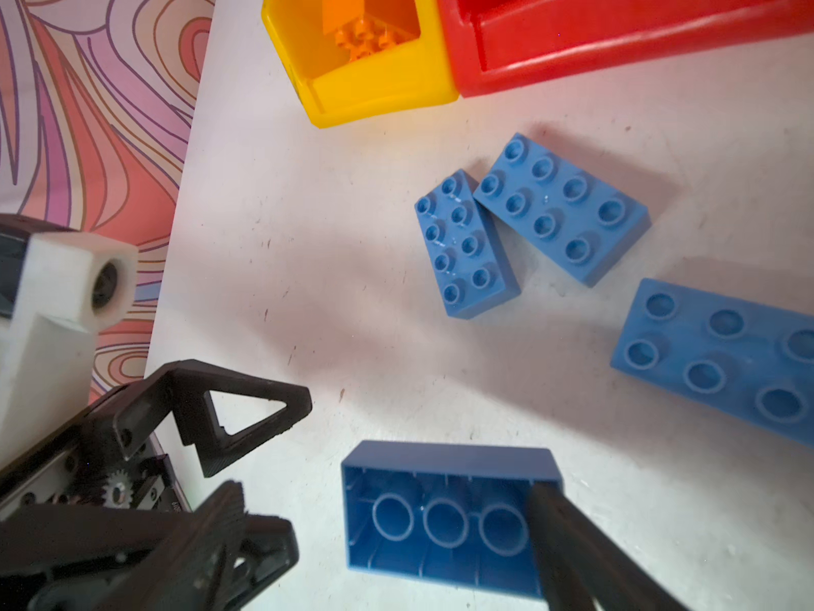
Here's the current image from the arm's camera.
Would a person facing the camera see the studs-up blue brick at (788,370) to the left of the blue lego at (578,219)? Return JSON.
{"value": "yes"}
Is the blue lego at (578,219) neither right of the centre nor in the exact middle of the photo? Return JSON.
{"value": "no"}
